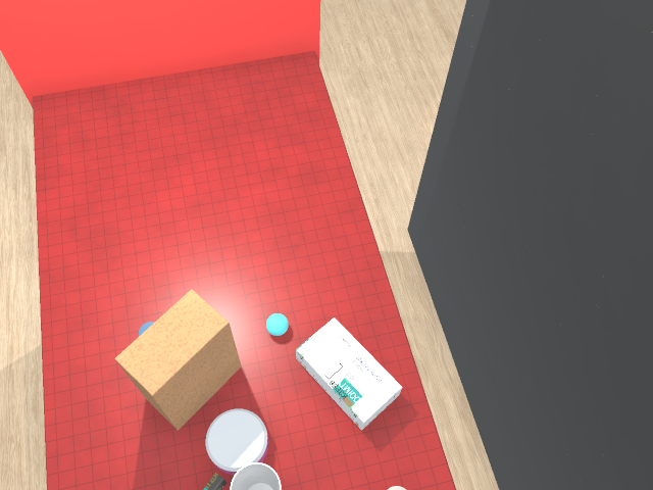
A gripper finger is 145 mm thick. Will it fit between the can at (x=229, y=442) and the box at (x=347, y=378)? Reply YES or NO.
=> NO
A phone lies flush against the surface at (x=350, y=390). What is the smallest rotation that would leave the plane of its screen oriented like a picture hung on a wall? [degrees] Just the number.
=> 90
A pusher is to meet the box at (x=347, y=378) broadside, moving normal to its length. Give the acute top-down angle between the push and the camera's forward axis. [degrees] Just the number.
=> 48
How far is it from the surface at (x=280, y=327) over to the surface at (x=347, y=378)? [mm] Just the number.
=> 130
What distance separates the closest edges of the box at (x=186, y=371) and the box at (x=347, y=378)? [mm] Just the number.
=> 83
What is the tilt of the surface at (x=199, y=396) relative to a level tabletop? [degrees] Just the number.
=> 90
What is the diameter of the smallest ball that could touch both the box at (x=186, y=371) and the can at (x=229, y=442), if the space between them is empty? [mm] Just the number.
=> 36
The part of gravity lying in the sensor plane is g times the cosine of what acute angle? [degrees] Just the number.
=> 61
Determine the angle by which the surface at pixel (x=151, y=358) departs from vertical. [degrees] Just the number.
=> 90
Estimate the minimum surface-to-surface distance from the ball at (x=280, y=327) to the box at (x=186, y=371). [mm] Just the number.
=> 63
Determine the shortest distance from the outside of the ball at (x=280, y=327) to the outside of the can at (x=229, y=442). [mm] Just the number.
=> 123
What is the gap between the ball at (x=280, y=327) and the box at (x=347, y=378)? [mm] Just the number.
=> 39
